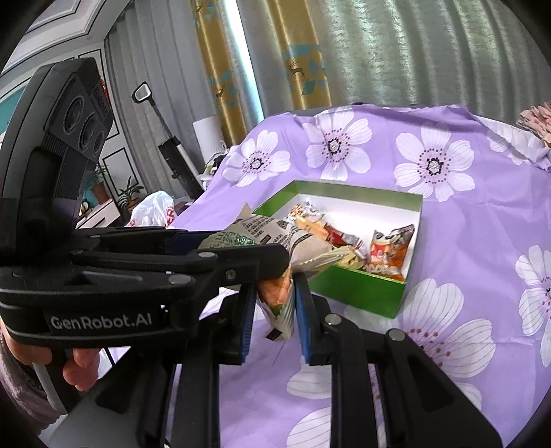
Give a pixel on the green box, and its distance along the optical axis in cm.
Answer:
[361,296], 22.2 cm

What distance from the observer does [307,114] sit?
0.599 m

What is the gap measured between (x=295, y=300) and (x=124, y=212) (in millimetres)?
2346

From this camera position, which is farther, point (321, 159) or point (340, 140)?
point (321, 159)

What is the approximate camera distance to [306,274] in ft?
0.386

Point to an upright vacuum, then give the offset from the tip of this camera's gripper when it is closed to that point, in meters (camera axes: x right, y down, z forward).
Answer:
(172, 148), offset (-0.699, -0.552, 1.099)

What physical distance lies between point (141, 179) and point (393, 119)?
99.75 inches

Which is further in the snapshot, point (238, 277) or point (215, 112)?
point (215, 112)

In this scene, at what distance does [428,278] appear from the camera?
0.760ft

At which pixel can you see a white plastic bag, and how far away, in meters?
(154, 214), 0.802 meters

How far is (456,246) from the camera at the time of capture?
251mm

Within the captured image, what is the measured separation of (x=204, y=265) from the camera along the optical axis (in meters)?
0.073

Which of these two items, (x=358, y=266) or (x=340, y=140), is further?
(x=340, y=140)

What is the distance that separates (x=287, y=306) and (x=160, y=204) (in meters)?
0.875

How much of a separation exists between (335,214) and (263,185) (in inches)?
9.89

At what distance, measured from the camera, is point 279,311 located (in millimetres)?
99

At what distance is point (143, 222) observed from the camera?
75.1cm

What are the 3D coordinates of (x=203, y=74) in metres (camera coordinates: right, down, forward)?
(-0.493, -1.006, 1.095)

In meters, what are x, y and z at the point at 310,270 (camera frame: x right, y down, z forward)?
(0.019, 0.025, 0.117)

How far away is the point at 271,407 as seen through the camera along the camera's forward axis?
153mm
